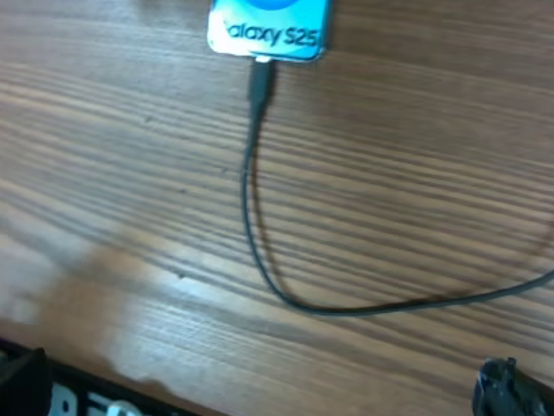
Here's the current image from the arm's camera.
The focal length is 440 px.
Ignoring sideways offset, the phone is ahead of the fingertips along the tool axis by 20 centimeters.
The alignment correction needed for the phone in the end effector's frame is 0 centimeters right and 7 centimeters up.
